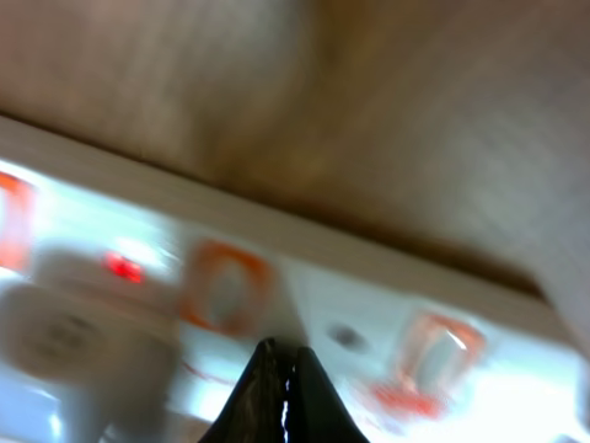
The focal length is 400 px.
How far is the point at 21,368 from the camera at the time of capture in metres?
0.068

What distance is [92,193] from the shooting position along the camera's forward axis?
0.089 m

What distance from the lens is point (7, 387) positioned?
6.8 centimetres

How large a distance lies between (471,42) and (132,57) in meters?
0.075

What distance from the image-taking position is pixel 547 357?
104mm

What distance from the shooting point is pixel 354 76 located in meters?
0.089

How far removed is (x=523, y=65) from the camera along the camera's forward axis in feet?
0.280

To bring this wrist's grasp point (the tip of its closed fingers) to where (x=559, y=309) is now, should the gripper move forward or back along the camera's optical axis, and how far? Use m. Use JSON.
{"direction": "forward", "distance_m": 0.025}

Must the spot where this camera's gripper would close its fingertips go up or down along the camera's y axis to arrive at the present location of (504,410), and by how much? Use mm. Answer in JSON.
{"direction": "down", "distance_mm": 17}

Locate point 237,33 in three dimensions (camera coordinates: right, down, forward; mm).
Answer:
(-13, -41, 87)

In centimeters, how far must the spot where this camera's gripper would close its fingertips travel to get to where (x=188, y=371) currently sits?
3.1

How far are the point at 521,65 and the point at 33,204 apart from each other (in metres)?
0.112

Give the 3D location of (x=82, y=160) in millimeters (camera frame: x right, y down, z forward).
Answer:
(-52, -15, 97)

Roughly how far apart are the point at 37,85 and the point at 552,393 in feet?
0.507

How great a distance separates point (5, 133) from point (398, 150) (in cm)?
9.6

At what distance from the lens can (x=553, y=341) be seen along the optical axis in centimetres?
10.4

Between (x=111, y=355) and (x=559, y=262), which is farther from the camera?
(x=559, y=262)

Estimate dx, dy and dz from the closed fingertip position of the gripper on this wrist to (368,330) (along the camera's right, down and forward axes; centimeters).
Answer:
(1.9, -0.7, 0.5)

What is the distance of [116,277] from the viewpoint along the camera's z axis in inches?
3.68

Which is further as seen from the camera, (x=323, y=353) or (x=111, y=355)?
(x=323, y=353)

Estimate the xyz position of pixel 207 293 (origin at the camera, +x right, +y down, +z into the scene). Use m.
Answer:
(-0.021, 0.017, 0.096)

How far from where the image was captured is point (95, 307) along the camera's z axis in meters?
0.086

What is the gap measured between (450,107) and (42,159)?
95 mm

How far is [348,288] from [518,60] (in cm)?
6.2
